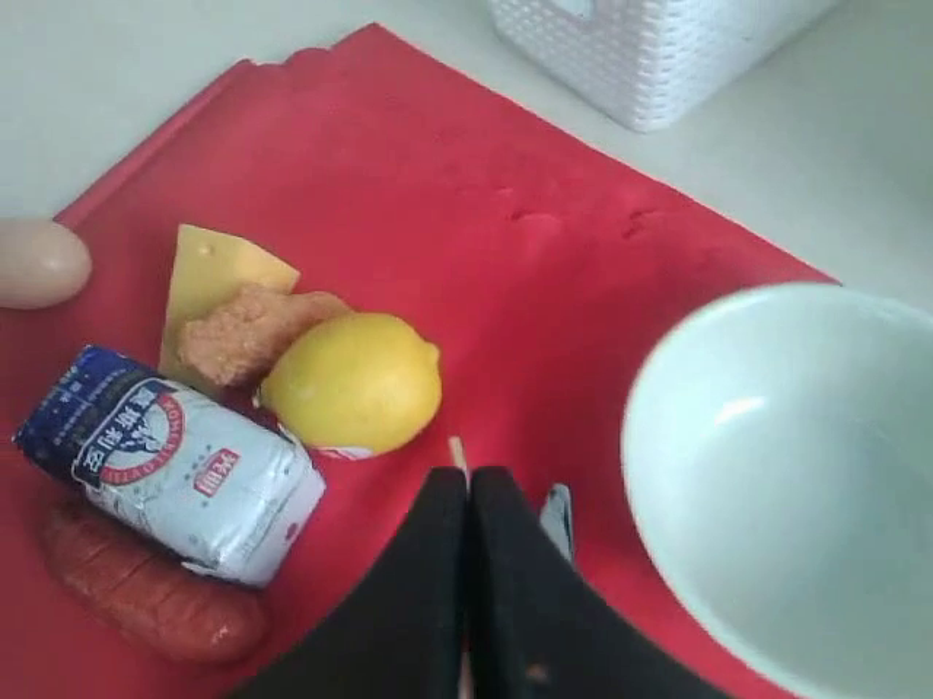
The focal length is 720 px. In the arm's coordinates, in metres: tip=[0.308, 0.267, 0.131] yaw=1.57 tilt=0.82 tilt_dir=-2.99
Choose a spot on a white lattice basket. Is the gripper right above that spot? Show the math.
White lattice basket: at (646, 58)
Spot straight below the gripper: (519, 597)
Error right in the picture ≈ 0.062 m
Error up in the picture ≈ 0.219 m
Picture right, in the arm's axes = (cos(yaw), sin(yaw)) = (cos(1.57), sin(1.57)) = (0.001, 1.000)
Picture up, in the arm's axes = (-sin(yaw), cos(yaw)) = (-1.000, 0.001)
Move = error right × picture right + error up × picture up = 0.062 × (0.001, 1.000) + 0.219 × (-1.000, 0.001) = (-0.219, 0.062) m
Goal = tip + move = (0.308, 0.267) + (-0.219, 0.062) = (0.089, 0.329) m
Length of the move = √((-0.219)² + 0.062²) = 0.228 m
Lined up (within 0.02 m)? 0.228 ≥ 0.02, so no
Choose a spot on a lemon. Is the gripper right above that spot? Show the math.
Lemon: at (354, 389)
Spot straight below the gripper: (519, 597)
Error right in the picture ≈ -0.053 m
Error up in the picture ≈ 0.064 m
Picture right, in the arm's axes = (cos(yaw), sin(yaw)) = (cos(1.57), sin(1.57)) = (0.001, 1.000)
Picture up, in the arm's axes = (-sin(yaw), cos(yaw)) = (-1.000, 0.001)
Move = error right × picture right + error up × picture up = -0.053 × (0.001, 1.000) + 0.064 × (-1.000, 0.001) = (-0.064, -0.053) m
Goal = tip + move = (0.308, 0.267) + (-0.064, -0.053) = (0.244, 0.214) m
Length of the move = √((-0.064)² + (-0.053)²) = 0.083 m
Lined up (within 0.02 m)? 0.083 ≥ 0.02, so no
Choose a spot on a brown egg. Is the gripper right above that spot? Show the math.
Brown egg: at (44, 258)
Spot straight below the gripper: (519, 597)
Error right in the picture ≈ -0.202 m
Error up in the picture ≈ 0.137 m
Picture right, in the arm's axes = (cos(yaw), sin(yaw)) = (cos(1.57), sin(1.57)) = (0.001, 1.000)
Picture up, in the arm's axes = (-sin(yaw), cos(yaw)) = (-1.000, 0.001)
Move = error right × picture right + error up × picture up = -0.202 × (0.001, 1.000) + 0.137 × (-1.000, 0.001) = (-0.137, -0.202) m
Goal = tip + move = (0.308, 0.267) + (-0.137, -0.202) = (0.171, 0.065) m
Length of the move = √((-0.137)² + (-0.202)²) = 0.244 m
Lined up (within 0.02 m)? 0.244 ≥ 0.02, so no
